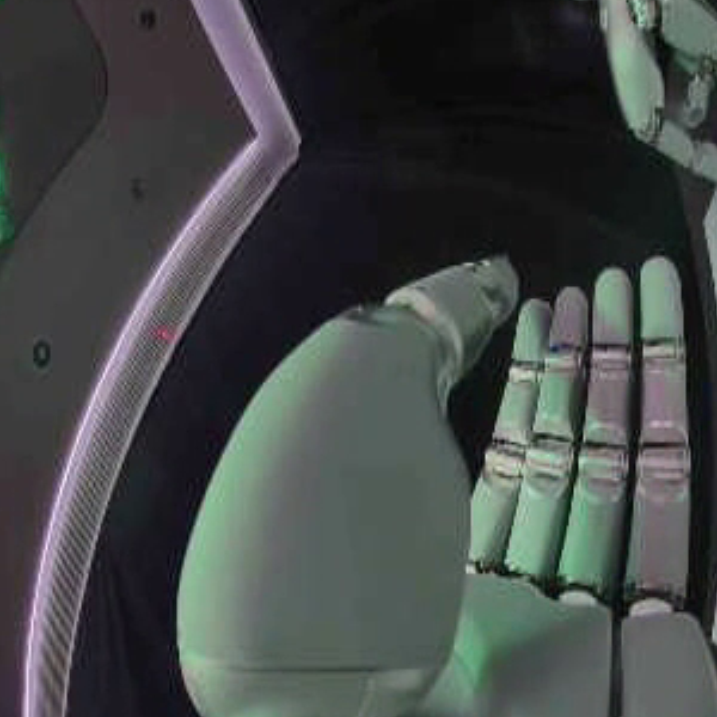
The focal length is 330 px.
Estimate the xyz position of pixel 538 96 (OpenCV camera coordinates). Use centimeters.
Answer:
(45.5, -59.2, 69.6)

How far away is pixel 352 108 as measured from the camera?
42.52 inches

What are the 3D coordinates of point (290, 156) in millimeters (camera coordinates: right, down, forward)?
(-312, -677, 1306)

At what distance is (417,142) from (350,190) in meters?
0.23

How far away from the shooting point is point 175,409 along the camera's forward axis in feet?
3.22

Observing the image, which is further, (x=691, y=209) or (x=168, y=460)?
(x=168, y=460)

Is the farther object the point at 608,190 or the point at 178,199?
the point at 178,199

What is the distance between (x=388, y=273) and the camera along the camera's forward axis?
29.34 inches

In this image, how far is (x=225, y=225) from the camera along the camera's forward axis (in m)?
1.20

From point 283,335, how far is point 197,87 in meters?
0.92

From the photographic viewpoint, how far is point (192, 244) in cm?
114.0

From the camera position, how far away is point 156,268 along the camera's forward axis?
110.5 cm

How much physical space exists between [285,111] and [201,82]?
361 mm

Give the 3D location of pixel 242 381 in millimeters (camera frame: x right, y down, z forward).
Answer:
(-312, 45, 864)

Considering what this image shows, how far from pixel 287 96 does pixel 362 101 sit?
369 millimetres

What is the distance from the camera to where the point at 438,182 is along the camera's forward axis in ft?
2.59

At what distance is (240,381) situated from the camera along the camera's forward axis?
34.26 inches

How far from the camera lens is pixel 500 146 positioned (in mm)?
739

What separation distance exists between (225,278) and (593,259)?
1.11 metres

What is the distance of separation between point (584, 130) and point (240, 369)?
1055 mm

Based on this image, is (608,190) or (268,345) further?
(268,345)

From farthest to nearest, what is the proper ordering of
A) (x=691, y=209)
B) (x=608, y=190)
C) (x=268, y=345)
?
1. (x=268, y=345)
2. (x=608, y=190)
3. (x=691, y=209)

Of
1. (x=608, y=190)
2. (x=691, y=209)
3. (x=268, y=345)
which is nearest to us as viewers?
(x=691, y=209)
